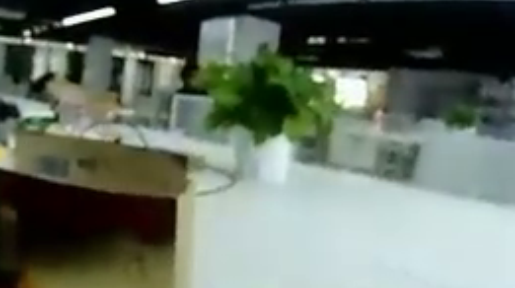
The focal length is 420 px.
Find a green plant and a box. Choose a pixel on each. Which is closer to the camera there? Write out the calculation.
Green plant: pixel (269, 97), depth ≈ 96.2 cm
Box: pixel (89, 216), depth ≈ 21.3 cm
Comparison: 21.3 < 96.2
Closer to the camera: box
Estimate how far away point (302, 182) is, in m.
1.109
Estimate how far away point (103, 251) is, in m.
0.215
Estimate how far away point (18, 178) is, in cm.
21.6
